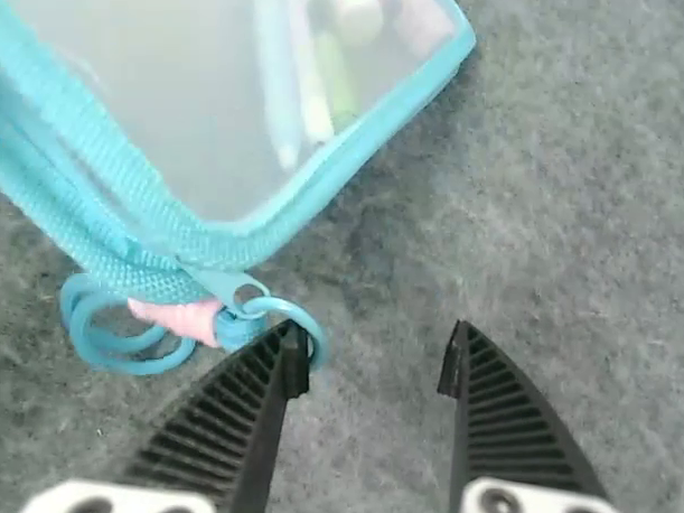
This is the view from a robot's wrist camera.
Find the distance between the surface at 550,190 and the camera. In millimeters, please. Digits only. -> 243
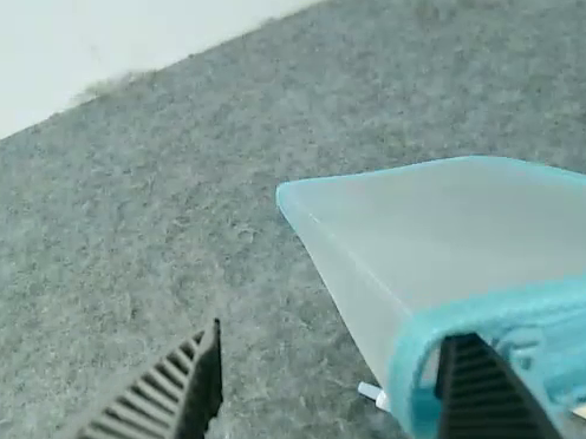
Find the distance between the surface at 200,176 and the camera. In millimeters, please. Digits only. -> 300
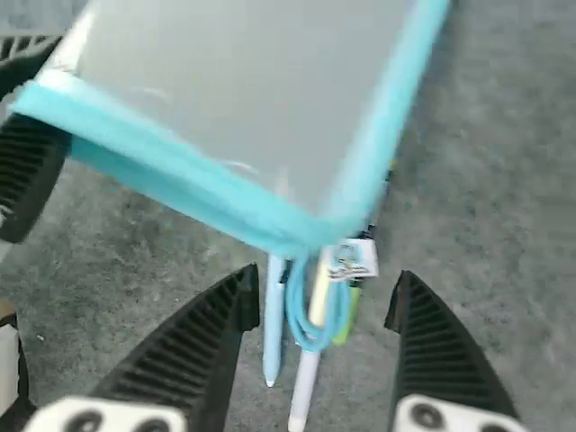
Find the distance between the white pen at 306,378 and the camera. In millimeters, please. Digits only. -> 272
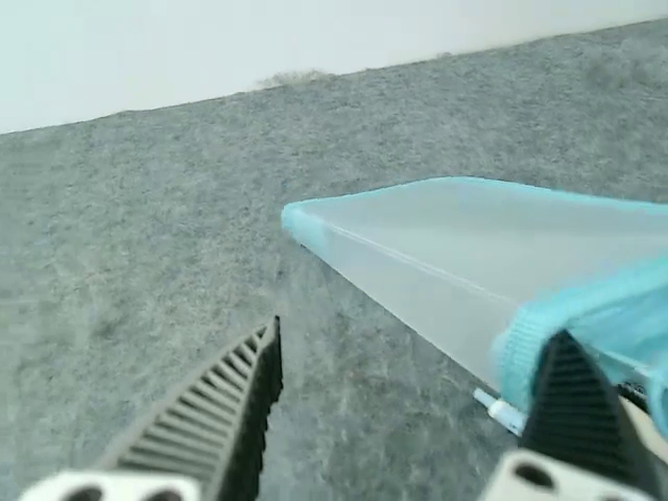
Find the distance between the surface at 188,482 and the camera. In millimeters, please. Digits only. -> 74
